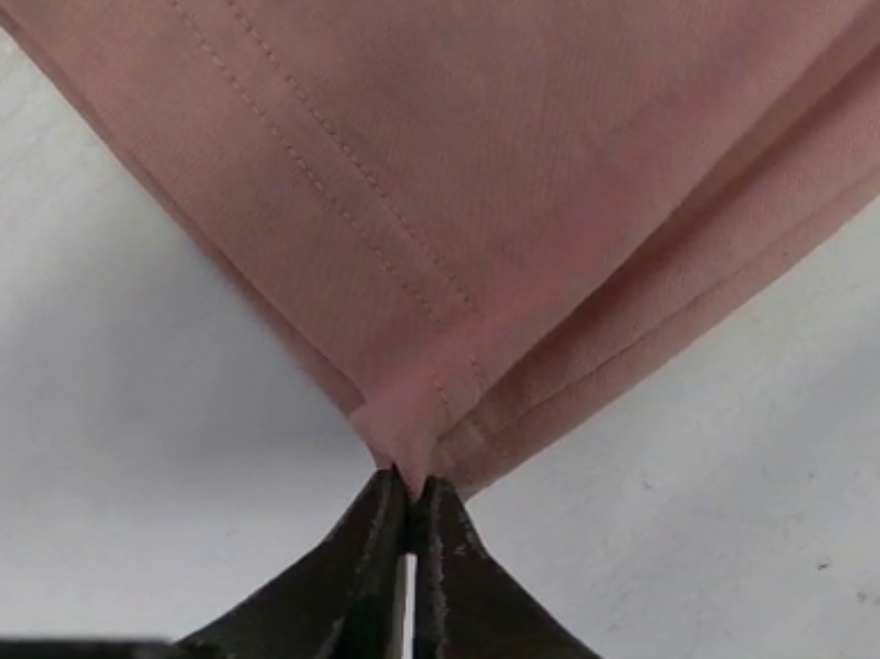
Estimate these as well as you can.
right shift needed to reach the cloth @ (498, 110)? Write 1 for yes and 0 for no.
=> 1
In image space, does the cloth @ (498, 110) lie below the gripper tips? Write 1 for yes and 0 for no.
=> 0
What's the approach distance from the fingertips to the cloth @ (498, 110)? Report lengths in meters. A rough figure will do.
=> 0.04
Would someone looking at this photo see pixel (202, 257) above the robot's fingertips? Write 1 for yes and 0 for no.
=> 1
